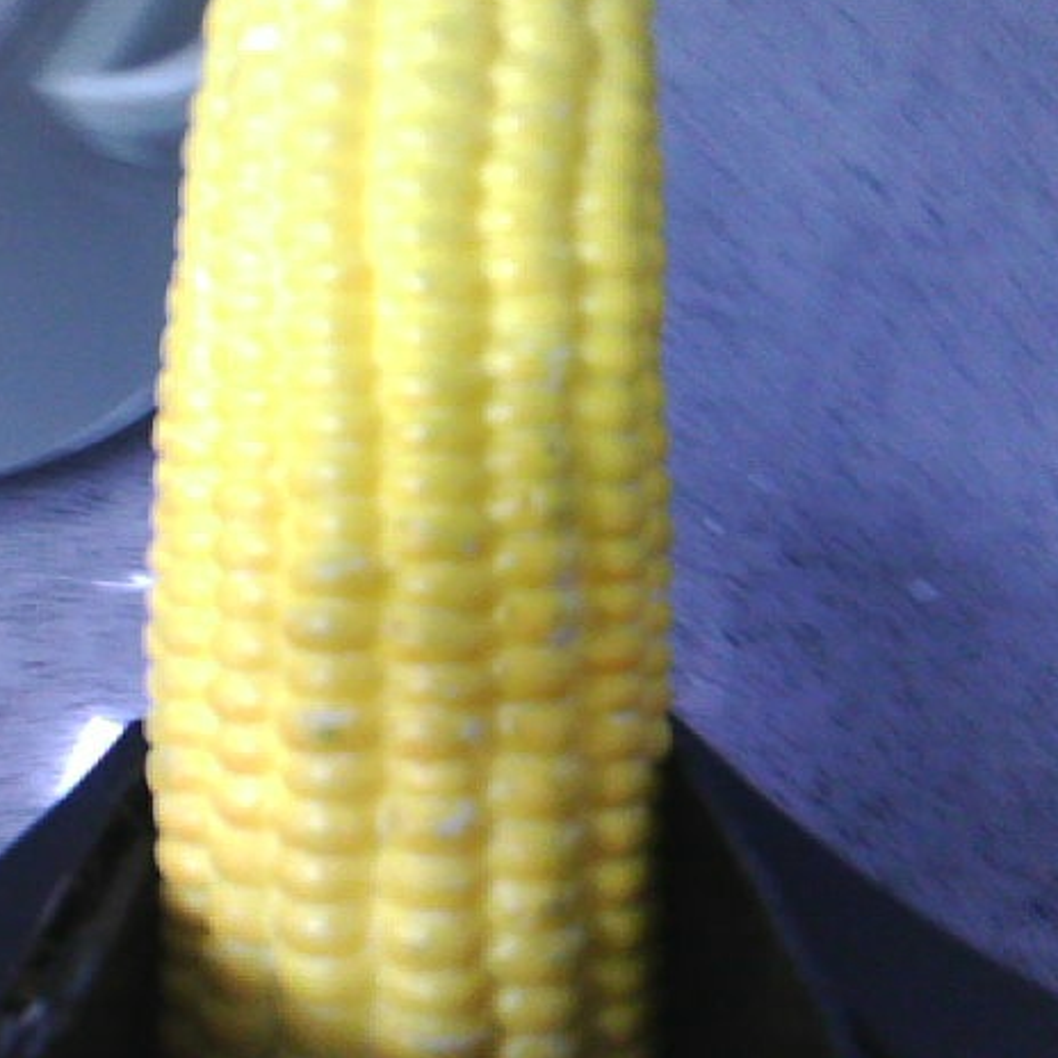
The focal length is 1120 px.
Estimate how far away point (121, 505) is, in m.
0.32
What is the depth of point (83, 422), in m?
0.28
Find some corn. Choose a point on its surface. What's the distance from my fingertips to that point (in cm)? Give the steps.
Where the fingertips would meet: at (404, 797), depth ~ 11.7 cm
Corn: at (418, 493), depth ~ 8.1 cm
Ahead = object depth - fingertip depth = 8.1 - 11.7 = -3.6 cm
Right of the fingertips ~ 0.0 cm
Down from the fingertips ~ -3.2 cm
Straight-line distance = sqrt(ahead**2 + right**2 + down**2) = sqrt((-3.6)**2 + 0.0**2 + (-3.2)**2) = 4.8 cm
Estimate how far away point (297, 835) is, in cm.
8.1
